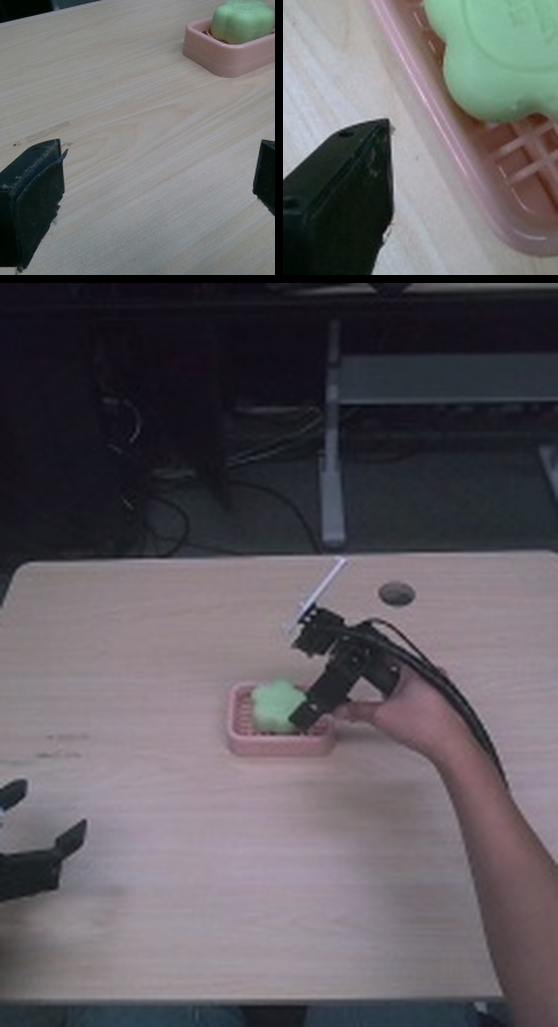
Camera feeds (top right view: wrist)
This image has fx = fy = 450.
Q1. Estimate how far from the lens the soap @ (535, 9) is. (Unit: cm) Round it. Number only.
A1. 11

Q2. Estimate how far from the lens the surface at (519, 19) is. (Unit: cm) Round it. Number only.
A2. 11

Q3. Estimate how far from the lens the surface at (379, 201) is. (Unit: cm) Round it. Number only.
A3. 9

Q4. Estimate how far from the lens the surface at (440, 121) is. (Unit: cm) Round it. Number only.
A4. 14

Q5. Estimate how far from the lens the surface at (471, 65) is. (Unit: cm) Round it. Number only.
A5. 12

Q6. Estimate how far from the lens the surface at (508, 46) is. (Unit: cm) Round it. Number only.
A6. 11

